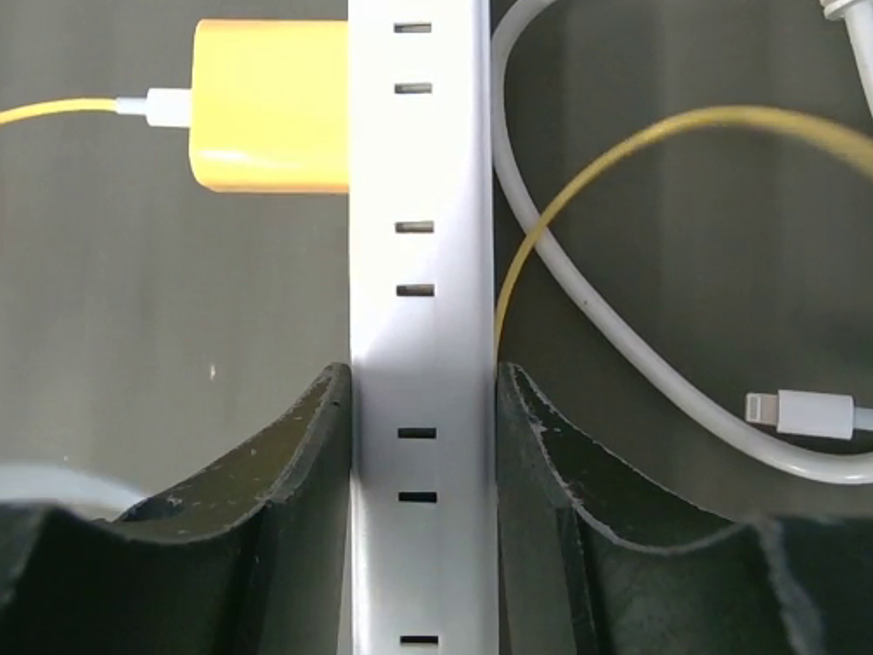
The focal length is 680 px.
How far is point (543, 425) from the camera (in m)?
0.105
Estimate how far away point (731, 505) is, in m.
0.167
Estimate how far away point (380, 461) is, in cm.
13.8
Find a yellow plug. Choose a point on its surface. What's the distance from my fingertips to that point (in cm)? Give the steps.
Where the fingertips would meet: at (427, 380), depth ≈ 14.9 cm
Yellow plug: at (269, 78), depth ≈ 16.3 cm
Ahead = object depth - fingertip depth = 16.3 - 14.9 = 1.4 cm
Right of the fingertips ≈ -3.9 cm
Down from the fingertips ≈ -7.1 cm
Total distance = sqrt(ahead^2 + right^2 + down^2) = sqrt(1.4^2 + (-3.9)^2 + (-7.1)^2) = 8.2 cm
